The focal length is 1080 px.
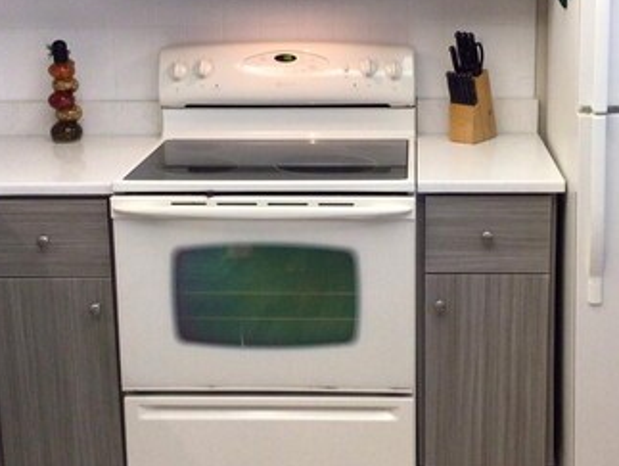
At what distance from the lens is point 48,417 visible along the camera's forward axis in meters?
2.85

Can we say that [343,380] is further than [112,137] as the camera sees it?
No

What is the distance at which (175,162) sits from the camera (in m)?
2.87

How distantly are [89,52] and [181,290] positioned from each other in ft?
2.98

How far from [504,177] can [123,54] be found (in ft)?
4.11

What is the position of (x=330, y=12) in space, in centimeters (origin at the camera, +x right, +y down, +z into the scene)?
(6, -64, 313)

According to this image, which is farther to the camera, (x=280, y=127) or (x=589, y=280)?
(x=280, y=127)

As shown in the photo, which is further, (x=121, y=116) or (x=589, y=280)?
(x=121, y=116)

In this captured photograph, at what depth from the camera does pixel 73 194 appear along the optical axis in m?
2.69

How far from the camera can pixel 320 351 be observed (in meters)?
2.72

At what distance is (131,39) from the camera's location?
3.20 meters

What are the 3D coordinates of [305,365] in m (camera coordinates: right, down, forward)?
(-0.01, 0.33, 2.73)

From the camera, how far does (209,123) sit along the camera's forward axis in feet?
10.3

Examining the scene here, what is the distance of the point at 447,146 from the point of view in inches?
118

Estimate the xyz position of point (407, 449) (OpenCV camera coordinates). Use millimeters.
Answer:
(249, 547, 2771)

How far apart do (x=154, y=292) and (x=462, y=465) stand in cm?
91

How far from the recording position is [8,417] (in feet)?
9.39

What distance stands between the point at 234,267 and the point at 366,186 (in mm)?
391

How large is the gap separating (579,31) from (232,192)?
0.90 metres

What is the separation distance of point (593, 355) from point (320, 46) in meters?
1.18

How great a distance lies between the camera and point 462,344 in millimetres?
2721
